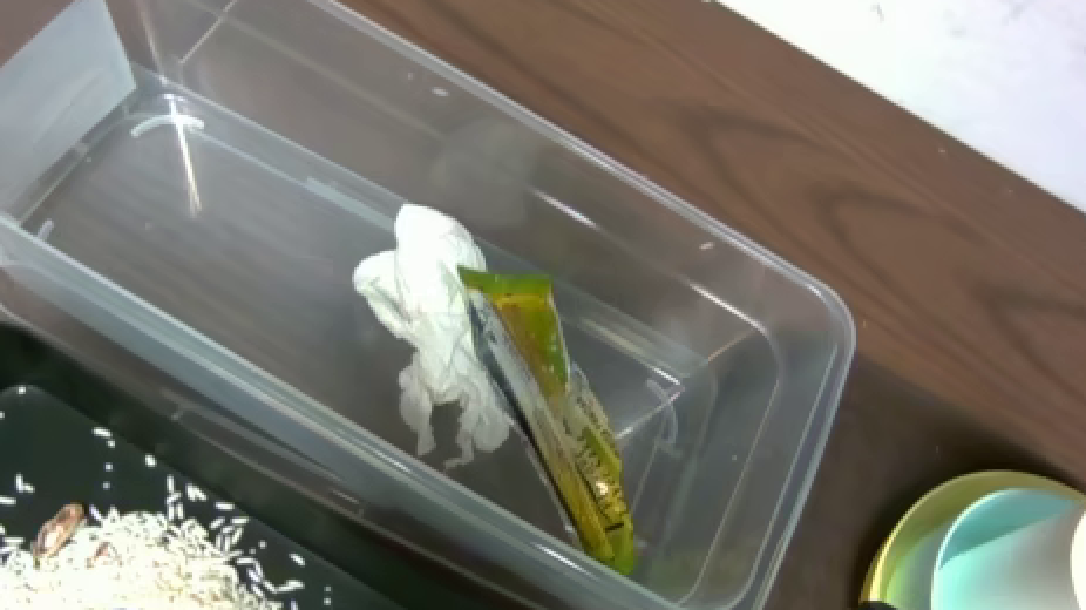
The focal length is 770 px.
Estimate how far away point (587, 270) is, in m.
0.333
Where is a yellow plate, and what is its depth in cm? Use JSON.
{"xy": [948, 498], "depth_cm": 34.3}
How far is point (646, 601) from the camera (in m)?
0.218
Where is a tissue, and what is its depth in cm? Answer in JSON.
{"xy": [406, 282], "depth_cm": 30.7}
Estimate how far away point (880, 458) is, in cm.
37.1
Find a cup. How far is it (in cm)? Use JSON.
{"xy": [1084, 599], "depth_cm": 25.7}
